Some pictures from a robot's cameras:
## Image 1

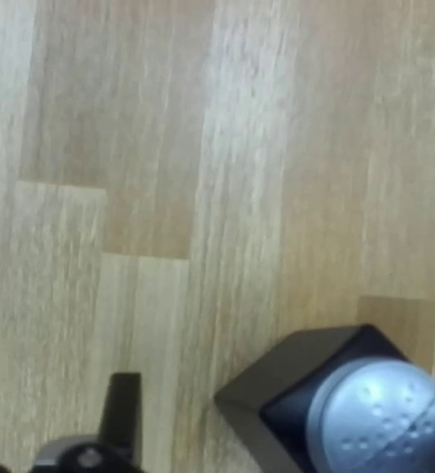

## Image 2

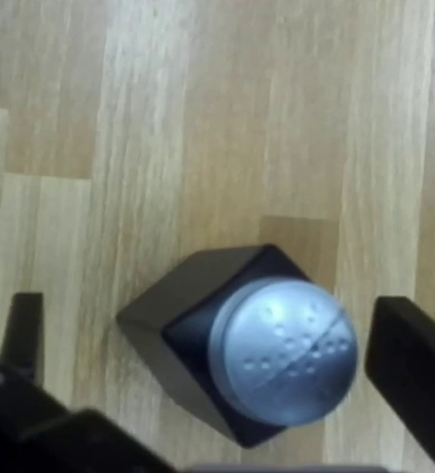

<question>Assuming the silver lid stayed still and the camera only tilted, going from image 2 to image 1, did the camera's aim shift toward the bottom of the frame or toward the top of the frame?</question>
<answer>toward the top of the frame</answer>
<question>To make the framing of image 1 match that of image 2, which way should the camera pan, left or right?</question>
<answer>right</answer>
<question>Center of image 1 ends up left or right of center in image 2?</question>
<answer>left</answer>
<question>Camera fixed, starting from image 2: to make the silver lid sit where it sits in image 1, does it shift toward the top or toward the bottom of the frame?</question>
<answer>toward the bottom</answer>
